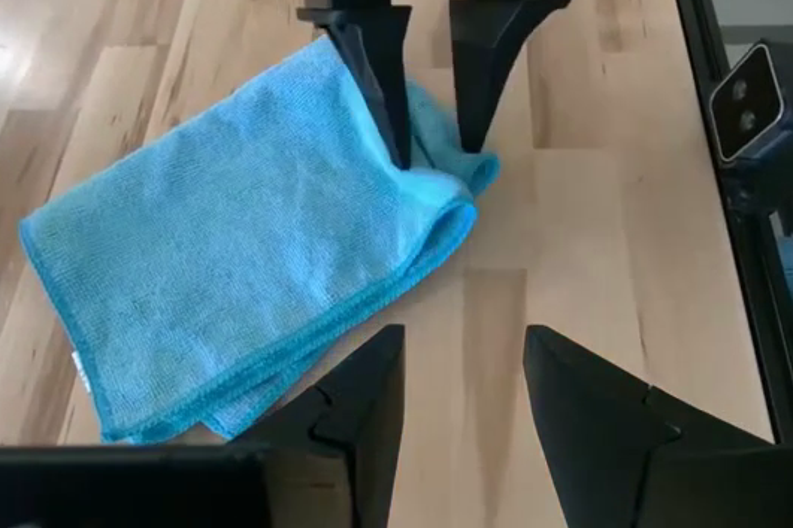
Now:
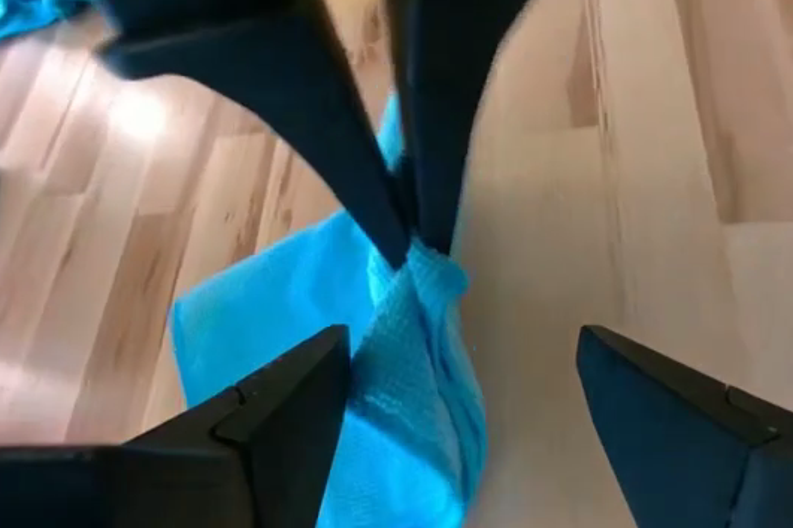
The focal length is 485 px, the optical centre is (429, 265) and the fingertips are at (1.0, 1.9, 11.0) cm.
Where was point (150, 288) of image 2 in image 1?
[25, 180]
